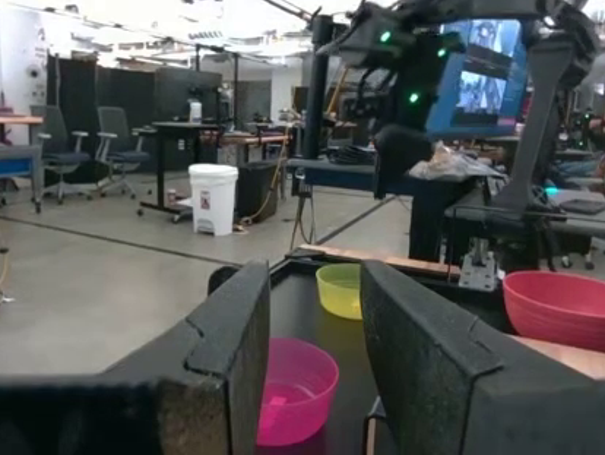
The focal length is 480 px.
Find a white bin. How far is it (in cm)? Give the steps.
Location: (212, 176)
Edge pixels: (192, 199), (234, 199)
Size in the image = 234 - 192 = 42 px
Real size ~ 38.0 cm
Depth = focal length * real size / size in the image = 480 * 38.0 / 42 = 434.3 cm
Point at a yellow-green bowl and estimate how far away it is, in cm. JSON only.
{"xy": [338, 277], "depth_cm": 73.1}
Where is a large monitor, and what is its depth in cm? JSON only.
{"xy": [481, 89], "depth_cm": 112.3}
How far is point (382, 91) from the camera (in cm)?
57.7
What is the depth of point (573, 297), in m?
0.620
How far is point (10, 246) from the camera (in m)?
3.727
